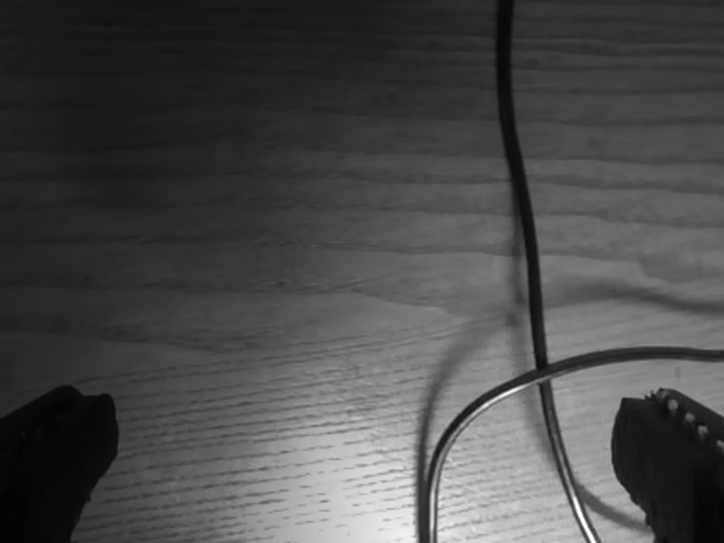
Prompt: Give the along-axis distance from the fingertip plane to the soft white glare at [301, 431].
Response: about 0.080 m

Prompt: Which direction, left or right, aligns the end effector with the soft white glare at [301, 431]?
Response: left

